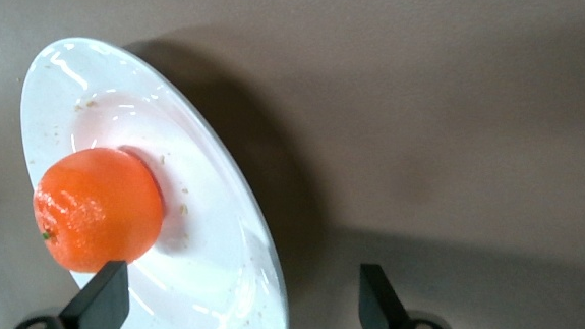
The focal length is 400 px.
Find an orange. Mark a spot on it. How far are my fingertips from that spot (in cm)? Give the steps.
Where the fingertips would meet: pixel (247, 272), depth ≈ 16.4 cm
Orange: pixel (98, 201), depth ≈ 20.4 cm
Forward = object depth - fingertip depth = 20.4 - 16.4 = 4.0 cm
Right of the fingertips ≈ -8.1 cm
Down from the fingertips ≈ -2.2 cm
Distance = √(forward² + right² + down²) = √(4.0² + (-8.1)² + (-2.2)²) = 9.3 cm
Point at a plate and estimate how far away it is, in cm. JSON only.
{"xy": [206, 289], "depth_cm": 23.9}
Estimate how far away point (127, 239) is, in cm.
21.4
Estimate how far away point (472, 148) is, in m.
0.130
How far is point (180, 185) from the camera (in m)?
0.223
